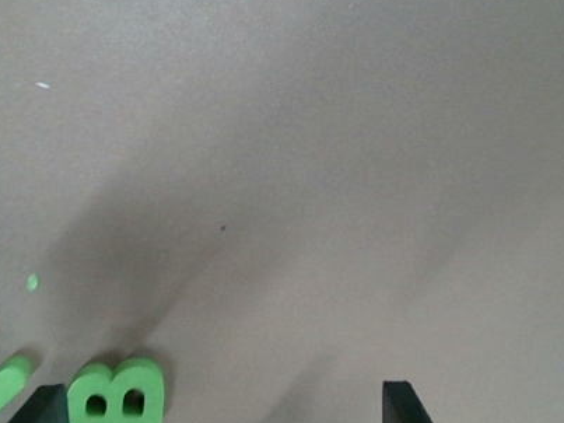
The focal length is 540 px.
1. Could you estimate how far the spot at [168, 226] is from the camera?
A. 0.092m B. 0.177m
B.
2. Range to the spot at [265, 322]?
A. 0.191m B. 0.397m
A.
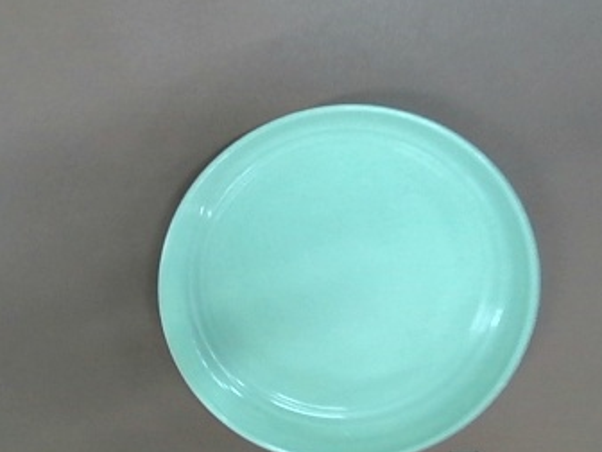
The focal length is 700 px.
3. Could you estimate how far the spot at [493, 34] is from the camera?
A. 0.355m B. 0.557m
A.
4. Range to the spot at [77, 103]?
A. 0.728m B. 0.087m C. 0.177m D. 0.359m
D.
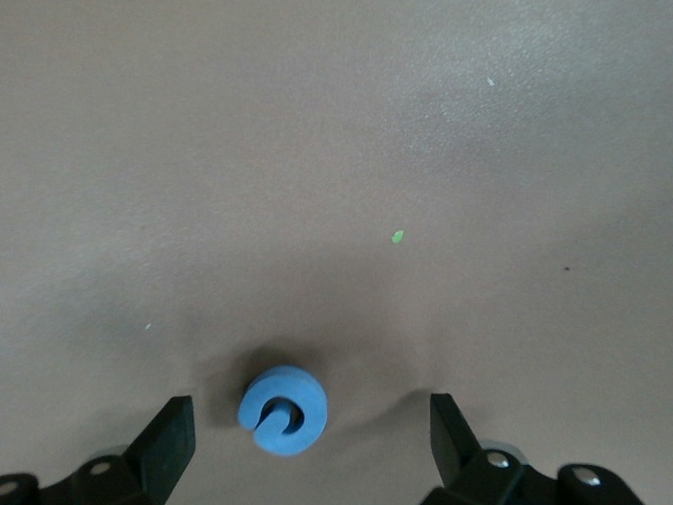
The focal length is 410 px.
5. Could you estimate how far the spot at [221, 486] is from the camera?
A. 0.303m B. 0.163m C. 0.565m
B.
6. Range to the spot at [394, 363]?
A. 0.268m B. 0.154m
B.
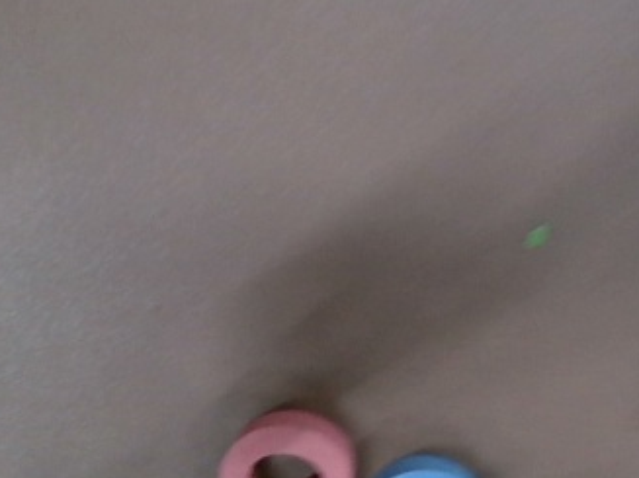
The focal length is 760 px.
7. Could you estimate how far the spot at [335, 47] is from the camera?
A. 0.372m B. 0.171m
B.
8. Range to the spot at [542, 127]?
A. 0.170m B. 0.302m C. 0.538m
A.
